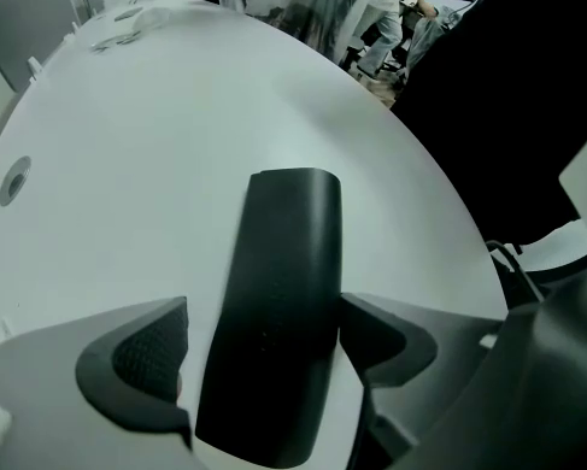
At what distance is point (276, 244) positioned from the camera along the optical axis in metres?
0.110

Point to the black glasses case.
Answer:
[283, 257]

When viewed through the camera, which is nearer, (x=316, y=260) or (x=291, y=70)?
(x=316, y=260)

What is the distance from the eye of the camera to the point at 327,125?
0.172 meters

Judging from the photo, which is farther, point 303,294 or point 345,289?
point 345,289

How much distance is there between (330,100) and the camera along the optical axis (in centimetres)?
19.0

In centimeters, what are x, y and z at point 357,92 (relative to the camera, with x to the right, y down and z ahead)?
(10.0, -20.4, 21.4)

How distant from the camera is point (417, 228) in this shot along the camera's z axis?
16.2 cm

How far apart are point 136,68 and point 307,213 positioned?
0.322 metres

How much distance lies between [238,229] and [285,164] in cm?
6.8

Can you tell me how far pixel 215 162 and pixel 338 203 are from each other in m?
0.100

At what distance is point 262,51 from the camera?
7.97 inches

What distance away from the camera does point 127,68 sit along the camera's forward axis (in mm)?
133

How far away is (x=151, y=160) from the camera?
114 millimetres

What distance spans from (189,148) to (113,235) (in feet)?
0.301

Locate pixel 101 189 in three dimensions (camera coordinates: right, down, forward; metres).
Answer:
(-0.153, -0.032, 0.096)

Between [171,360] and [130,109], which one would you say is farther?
[130,109]

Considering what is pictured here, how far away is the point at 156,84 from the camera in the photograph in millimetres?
136

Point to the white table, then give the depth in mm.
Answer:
[187,86], 146 mm
